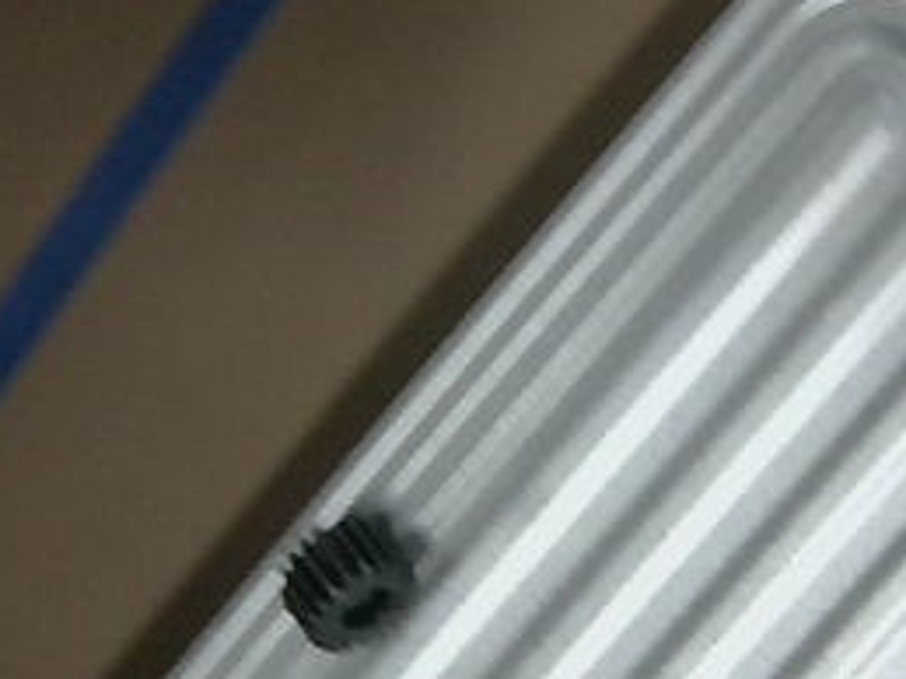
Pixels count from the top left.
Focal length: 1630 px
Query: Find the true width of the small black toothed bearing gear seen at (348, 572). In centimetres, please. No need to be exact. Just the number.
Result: 2
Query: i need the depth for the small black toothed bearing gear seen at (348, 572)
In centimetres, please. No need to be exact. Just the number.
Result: 27
